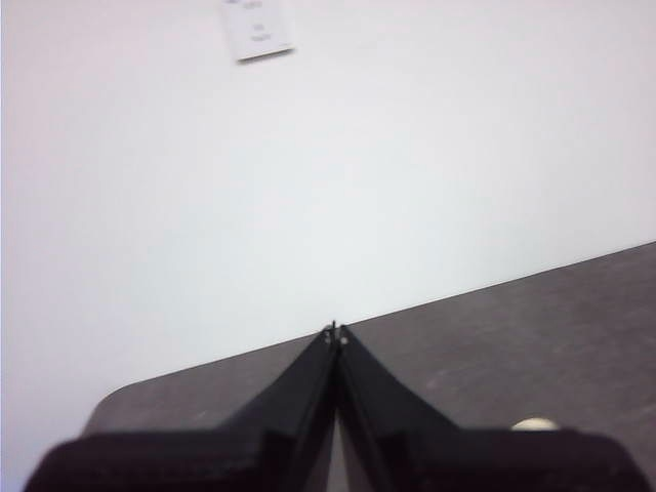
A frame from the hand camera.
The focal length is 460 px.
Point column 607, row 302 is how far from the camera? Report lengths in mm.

About 725mm from the camera.

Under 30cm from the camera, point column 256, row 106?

No

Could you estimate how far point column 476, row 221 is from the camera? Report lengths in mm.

I'd estimate 814mm.

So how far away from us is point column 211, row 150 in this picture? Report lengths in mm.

717mm from the camera.

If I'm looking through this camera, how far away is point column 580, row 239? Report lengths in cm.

It's 85.9cm away.

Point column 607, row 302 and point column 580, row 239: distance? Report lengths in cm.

I get 17.0cm.

